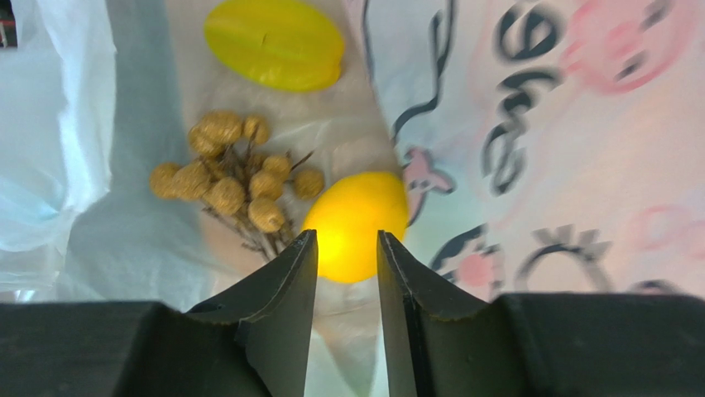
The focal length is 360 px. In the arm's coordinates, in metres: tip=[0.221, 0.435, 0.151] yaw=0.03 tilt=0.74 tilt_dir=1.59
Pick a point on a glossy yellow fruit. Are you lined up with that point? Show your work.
Glossy yellow fruit: at (275, 40)
Spot straight below the gripper: (347, 208)
Gap right in the image ≈ -0.047 m
Gap up in the image ≈ 0.107 m
Image right, in the arm's axes = (cos(yaw), sin(yaw)) = (cos(0.03), sin(0.03)) = (1.000, 0.030)
Image up, in the arm's axes = (-sin(yaw), cos(yaw)) = (-0.030, 1.000)
Move = gap right * image right + gap up * image up = -0.047 * (1.000, 0.030) + 0.107 * (-0.030, 1.000) = (-0.050, 0.106) m
Goal = tip + move = (0.221, 0.435) + (-0.050, 0.106) = (0.171, 0.541) m
Distance to move = sqrt((-0.050)^2 + 0.106^2) = 0.117 m
Lined up (within 0.02 m)? 0.117 >= 0.02, so no
